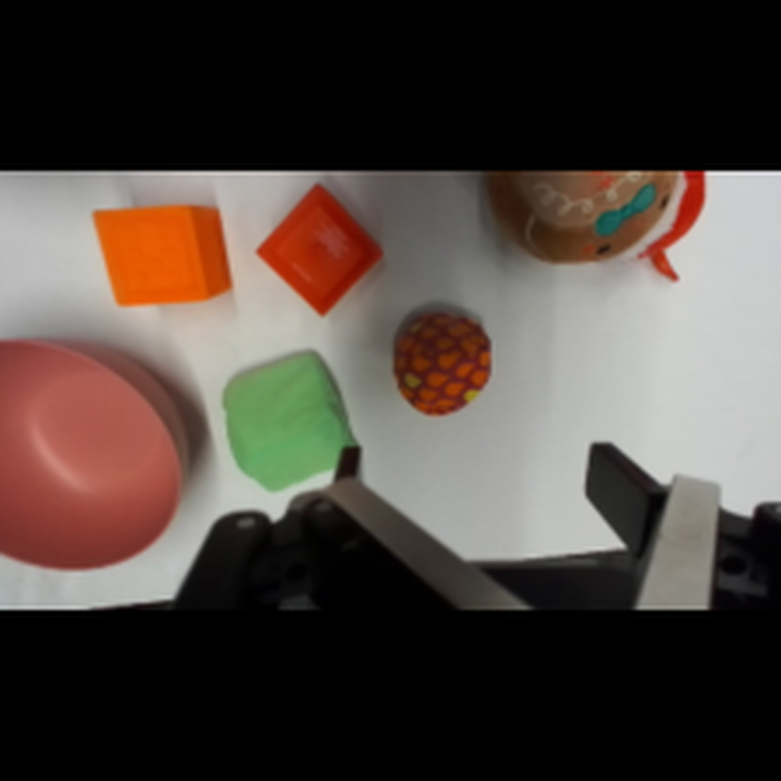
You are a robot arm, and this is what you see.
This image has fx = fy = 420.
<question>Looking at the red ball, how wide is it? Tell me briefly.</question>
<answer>The red ball: about 2.4 inches.</answer>
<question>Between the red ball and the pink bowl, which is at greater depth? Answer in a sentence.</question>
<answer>It would be the pink bowl.</answer>
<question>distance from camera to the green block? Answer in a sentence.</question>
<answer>It's 11.8 inches away.</answer>
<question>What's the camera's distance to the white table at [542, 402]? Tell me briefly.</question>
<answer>Looks like 13.5 inches.</answer>
